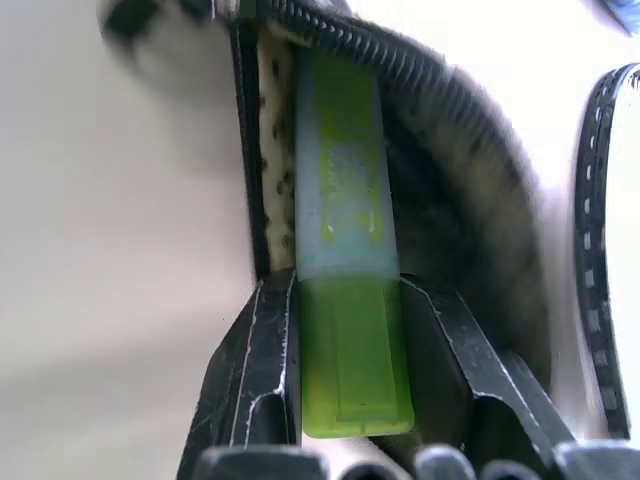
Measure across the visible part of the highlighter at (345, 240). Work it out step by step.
Real span ≈ 2.3 cm
Opposite edges: (295, 243), (395, 239)
Span in pixels = √((395 − 295)² + (243 − 239)²) = 100 px
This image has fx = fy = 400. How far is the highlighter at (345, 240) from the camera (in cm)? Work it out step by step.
Distance = focal length × real span / span in pixels = 400 × 2.3 / 100 = 9.2 cm
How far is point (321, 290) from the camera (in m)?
0.082
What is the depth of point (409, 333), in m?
0.079
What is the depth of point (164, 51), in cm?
12.4
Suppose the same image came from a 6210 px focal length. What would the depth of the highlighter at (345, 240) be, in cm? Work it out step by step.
Distance = focal length × real span / span in pixels = 6210 × 2.3 / 100 = 142.8 cm
